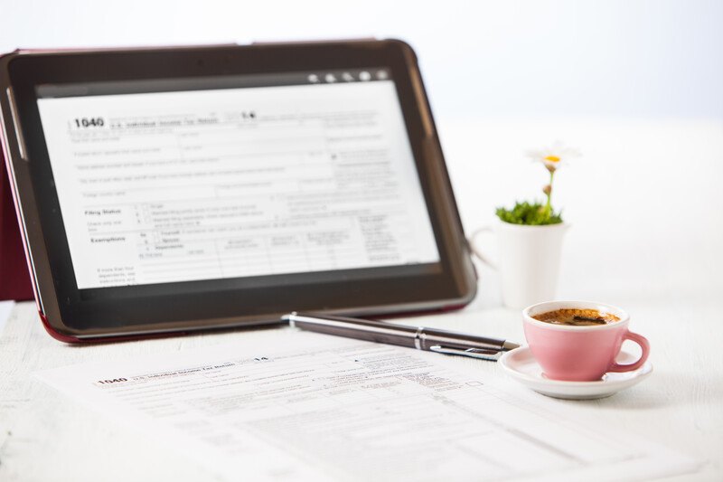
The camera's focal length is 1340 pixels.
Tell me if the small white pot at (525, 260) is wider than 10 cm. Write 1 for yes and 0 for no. 0
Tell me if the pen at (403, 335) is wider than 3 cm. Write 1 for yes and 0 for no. 0
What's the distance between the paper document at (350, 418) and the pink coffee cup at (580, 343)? ~11.8 cm
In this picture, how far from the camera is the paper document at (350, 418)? ~63.5 cm
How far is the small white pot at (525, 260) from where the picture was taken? ~81.9 cm
